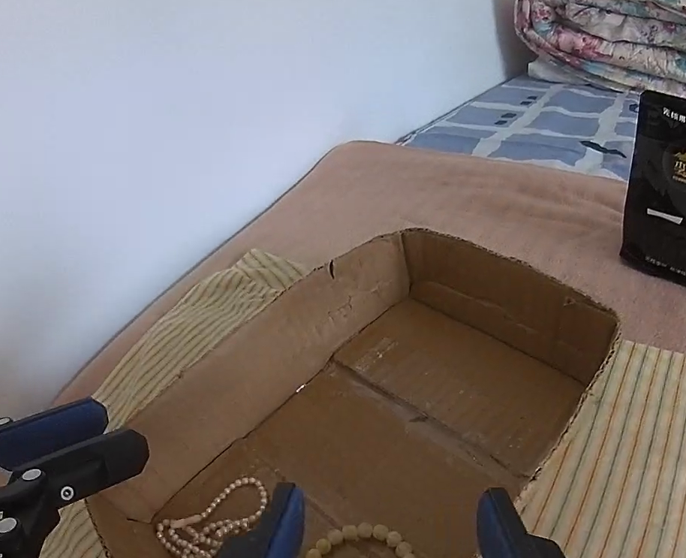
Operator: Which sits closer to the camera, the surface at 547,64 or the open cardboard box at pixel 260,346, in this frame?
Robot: the open cardboard box at pixel 260,346
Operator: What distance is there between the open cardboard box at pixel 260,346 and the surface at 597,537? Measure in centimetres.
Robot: 21.6 centimetres
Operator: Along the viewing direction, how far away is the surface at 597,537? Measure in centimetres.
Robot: 17.4 centimetres
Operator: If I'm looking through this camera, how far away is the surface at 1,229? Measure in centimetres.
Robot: 31.5 centimetres
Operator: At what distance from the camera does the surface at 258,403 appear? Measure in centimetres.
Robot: 27.6 centimetres
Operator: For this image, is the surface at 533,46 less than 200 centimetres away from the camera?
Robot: yes
